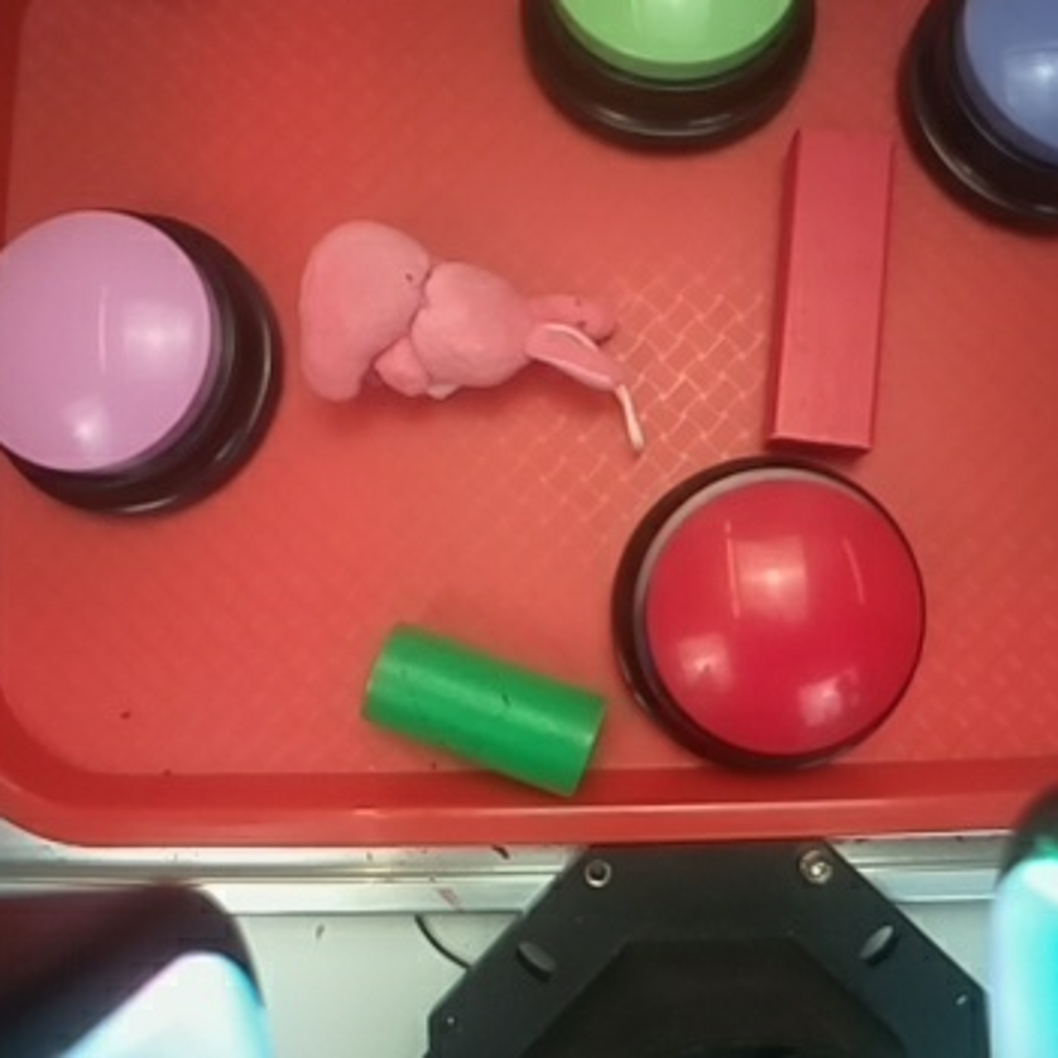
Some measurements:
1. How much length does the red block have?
93 millimetres
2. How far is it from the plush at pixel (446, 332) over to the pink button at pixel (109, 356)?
89 millimetres
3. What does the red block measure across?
28 millimetres
